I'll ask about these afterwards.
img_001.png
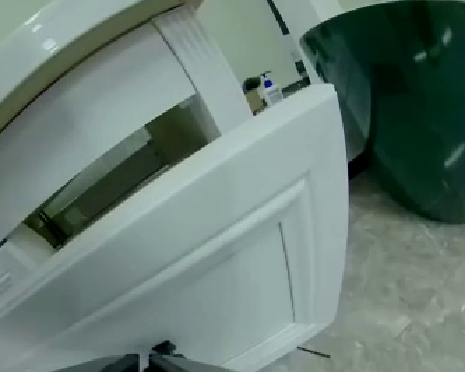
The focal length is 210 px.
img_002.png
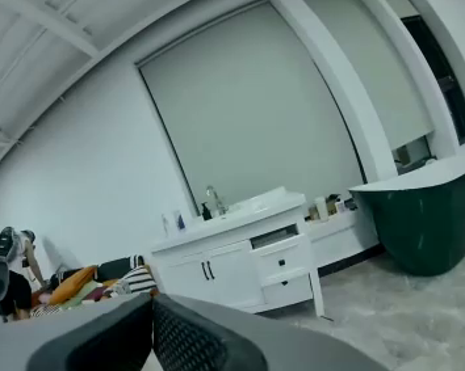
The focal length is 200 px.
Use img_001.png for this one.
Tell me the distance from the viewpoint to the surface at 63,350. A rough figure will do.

approx. 7 centimetres

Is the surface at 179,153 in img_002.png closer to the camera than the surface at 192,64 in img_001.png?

no

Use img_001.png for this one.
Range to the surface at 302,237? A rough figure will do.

approx. 13 centimetres

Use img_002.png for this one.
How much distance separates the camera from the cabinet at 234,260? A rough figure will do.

approx. 121 centimetres

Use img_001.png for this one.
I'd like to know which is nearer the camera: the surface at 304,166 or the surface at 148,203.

the surface at 148,203

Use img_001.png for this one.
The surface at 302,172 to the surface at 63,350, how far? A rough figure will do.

approx. 16 centimetres

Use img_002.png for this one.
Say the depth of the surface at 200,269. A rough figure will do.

approx. 121 centimetres

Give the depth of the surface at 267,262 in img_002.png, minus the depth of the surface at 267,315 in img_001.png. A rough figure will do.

90 centimetres

